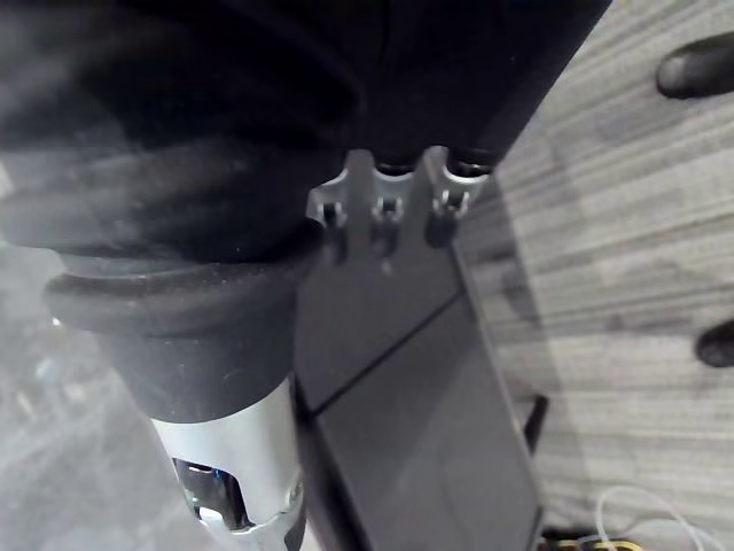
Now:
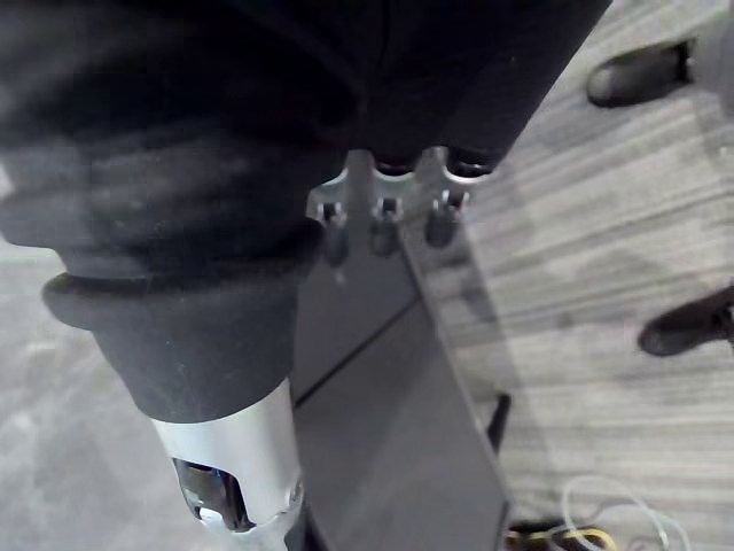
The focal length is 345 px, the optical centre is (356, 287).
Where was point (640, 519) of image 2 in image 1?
[678, 535]
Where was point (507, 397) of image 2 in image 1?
[545, 400]
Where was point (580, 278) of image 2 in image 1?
[635, 280]
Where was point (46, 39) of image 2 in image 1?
on the gripper
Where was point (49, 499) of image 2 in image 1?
[114, 468]
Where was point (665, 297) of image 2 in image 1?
[728, 305]
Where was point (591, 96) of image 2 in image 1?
[660, 86]
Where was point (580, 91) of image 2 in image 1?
[649, 79]
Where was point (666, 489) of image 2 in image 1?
[709, 506]
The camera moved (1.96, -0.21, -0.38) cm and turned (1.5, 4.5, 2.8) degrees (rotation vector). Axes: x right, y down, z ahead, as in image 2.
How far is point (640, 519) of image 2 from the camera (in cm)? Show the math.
In image 1: (678, 535)
Lens distortion: too large to triangulate
Depth by eye: about 68.1 cm
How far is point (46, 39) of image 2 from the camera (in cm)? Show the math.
In image 1: it moves with the camera, so can't triangulate
Depth by eye: about 3.6 cm
